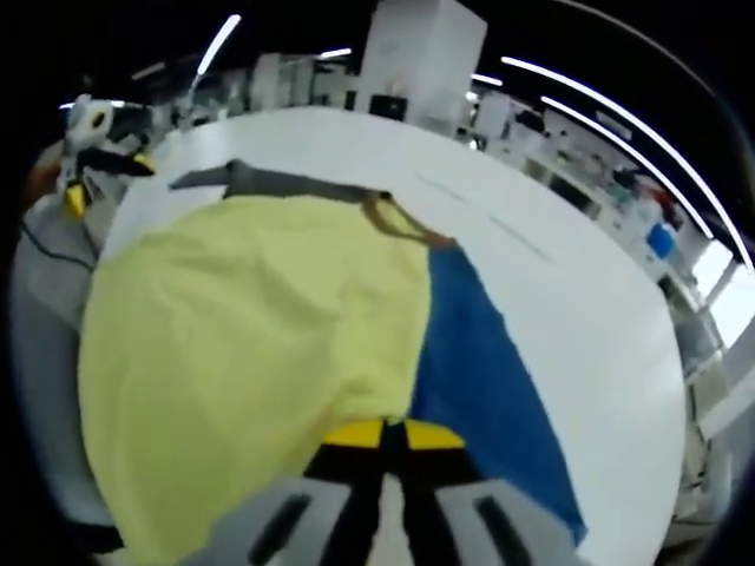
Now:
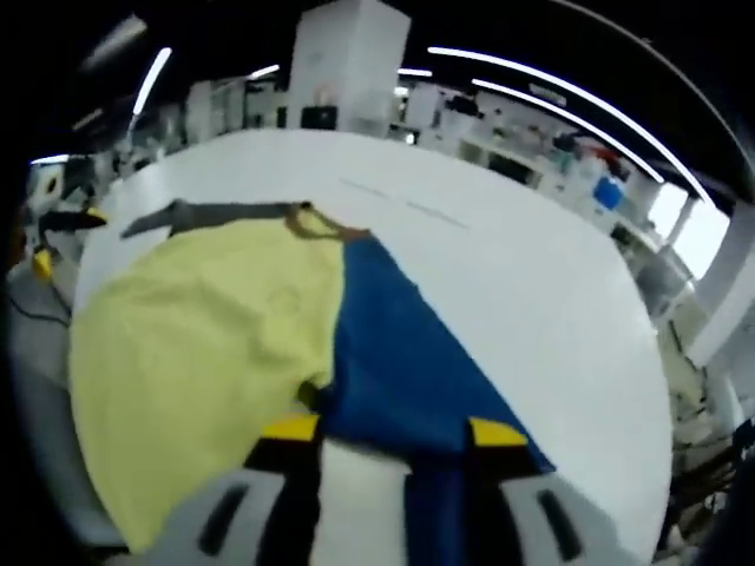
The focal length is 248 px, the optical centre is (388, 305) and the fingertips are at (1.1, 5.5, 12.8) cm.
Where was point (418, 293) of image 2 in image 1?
[503, 323]
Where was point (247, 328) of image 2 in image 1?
[308, 318]
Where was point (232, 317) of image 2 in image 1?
[291, 306]
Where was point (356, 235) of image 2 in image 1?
[443, 243]
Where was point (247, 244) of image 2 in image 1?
[315, 225]
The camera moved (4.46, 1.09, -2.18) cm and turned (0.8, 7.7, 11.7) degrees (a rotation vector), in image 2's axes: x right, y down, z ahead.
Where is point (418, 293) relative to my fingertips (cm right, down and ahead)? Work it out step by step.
In image 1: (503, 323)
Lens distortion: too large to triangulate
Estimated depth ≈ 24.3 cm
Right of the camera = (x - centre x) * depth / focal length = (418 - 388) * 24.3 / 248 = 2.9 cm
Down from the camera = (y - centre y) * depth / focal length = (293 - 305) * 24.3 / 248 = -1.2 cm
From the fingertips = (right, down, depth) - fingertips = (2.9, -1.2, 24.3) - (1.1, 5.5, 12.8) = (1.8, -6.7, 11.5) cm
Would closing now pinch that exact spot? no
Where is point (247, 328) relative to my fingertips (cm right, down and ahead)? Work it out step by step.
In image 1: (308, 318)
Lens distortion: too large to triangulate
Estimated depth ≈ 18.4 cm
Right of the camera ≈ -11.9 cm
Down from the camera ≈ 1.9 cm
From the fingertips = (right, down, depth) - fingertips = (-11.9, 1.9, 18.4) - (1.1, 5.5, 12.8) = (-13.0, -3.6, 5.6) cm
Would closing now pinch that exact spot? no
